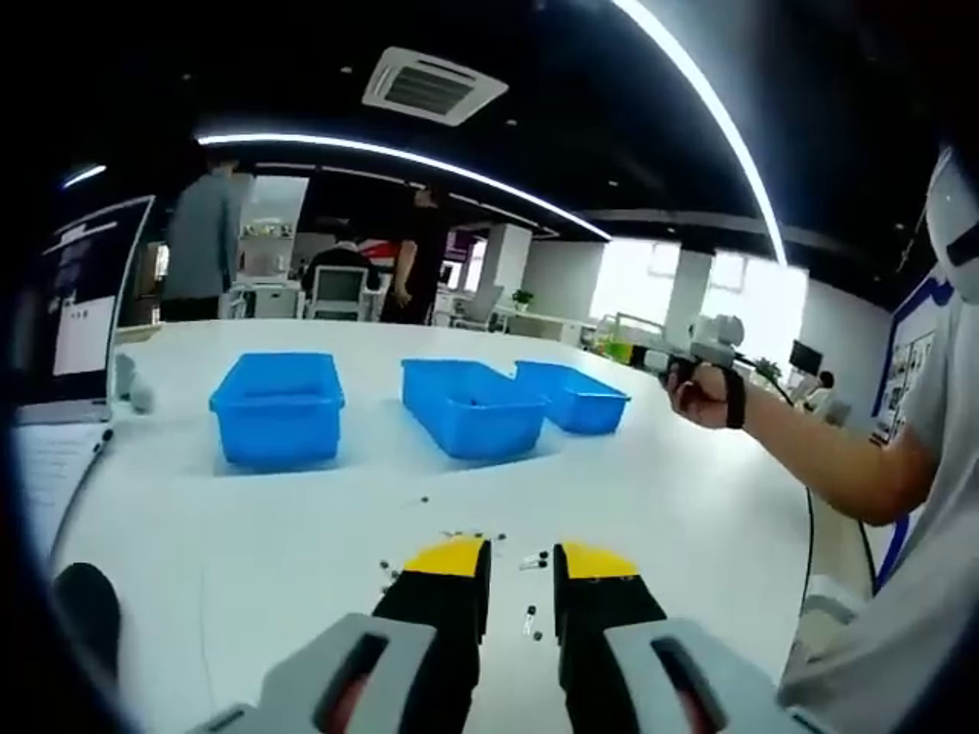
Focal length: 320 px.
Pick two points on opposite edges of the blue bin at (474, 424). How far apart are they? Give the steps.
True span ≈ 15.1 cm
Opposite edges: (410, 409), (543, 409)
Apparent span = 543 − 410 = 133 px
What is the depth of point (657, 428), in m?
0.53
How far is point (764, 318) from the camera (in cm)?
343.9
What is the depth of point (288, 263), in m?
2.76
